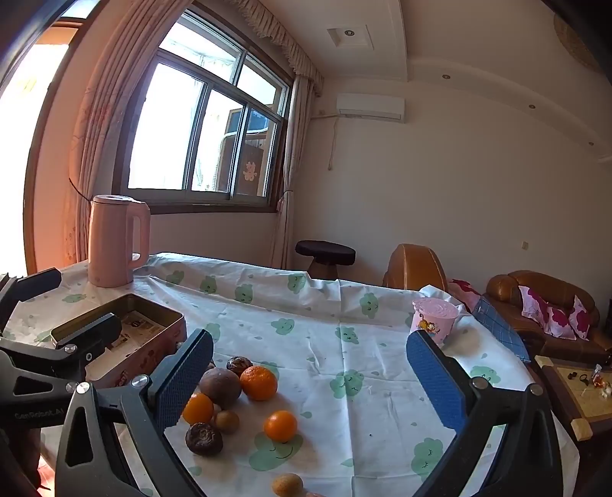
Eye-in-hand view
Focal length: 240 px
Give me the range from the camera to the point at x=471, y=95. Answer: 171 centimetres
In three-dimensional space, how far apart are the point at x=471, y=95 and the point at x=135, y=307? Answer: 333 centimetres
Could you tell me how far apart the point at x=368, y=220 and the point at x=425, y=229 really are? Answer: 64 centimetres
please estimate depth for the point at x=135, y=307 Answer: 35 centimetres
